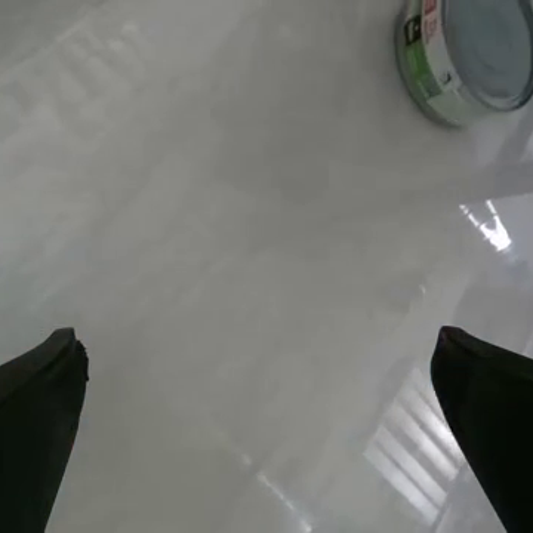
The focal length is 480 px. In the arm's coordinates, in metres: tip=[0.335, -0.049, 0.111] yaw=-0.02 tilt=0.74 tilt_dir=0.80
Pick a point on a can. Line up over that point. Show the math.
Can: pixel (468, 43)
Going straight down, the gripper lands at: (115, 353)
Error right in the picture: about 0.169 m
Error up in the picture: about 0.162 m
Picture right, in the arm's axes = (cos(yaw), sin(yaw)) = (cos(-0.02), sin(-0.02)) = (1.000, -0.020)
Picture up, in the arm's axes = (-sin(yaw), cos(yaw)) = (0.020, 1.000)
Move = error right * picture right + error up * picture up = 0.169 * (1.000, -0.020) + 0.162 * (0.020, 1.000) = (0.172, 0.159) m
Goal = tip + move = (0.335, -0.049) + (0.172, 0.159) = (0.507, 0.110) m
Distance to move = sqrt(0.172^2 + 0.159^2) = 0.234 m
Lined up to begin with (within 0.02 m)? 0.234 >= 0.02, so no
